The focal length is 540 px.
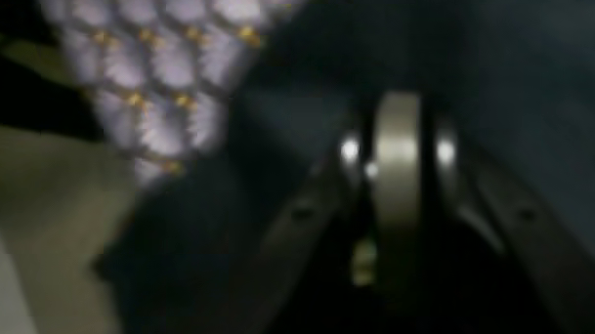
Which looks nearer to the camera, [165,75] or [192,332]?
[192,332]

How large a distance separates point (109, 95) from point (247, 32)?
76mm

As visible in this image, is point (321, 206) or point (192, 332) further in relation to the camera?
point (321, 206)

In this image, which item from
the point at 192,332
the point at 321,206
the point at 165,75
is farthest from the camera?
the point at 165,75

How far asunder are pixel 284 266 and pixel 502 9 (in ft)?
0.40

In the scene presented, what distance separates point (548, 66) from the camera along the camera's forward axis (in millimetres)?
148

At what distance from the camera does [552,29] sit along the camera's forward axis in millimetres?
150

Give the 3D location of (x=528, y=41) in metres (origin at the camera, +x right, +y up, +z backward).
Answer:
(0.069, 0.038, -0.152)

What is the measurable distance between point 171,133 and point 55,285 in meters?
1.22

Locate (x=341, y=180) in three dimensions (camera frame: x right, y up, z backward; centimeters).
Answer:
(0.8, -0.2, -9.5)

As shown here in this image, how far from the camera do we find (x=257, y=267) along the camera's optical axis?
0.08 meters

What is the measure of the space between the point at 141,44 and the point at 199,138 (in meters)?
0.06

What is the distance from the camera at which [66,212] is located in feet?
4.43

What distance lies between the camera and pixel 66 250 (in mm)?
1330

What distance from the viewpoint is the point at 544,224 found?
74 millimetres

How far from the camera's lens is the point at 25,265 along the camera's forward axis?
4.585 feet

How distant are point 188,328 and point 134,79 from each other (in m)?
0.21

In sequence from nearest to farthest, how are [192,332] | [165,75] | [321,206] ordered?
[192,332], [321,206], [165,75]

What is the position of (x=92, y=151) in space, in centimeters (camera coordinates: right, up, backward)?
(-44.6, 3.4, -134.3)

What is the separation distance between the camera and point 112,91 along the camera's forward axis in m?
0.26

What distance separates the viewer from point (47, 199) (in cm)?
139.6
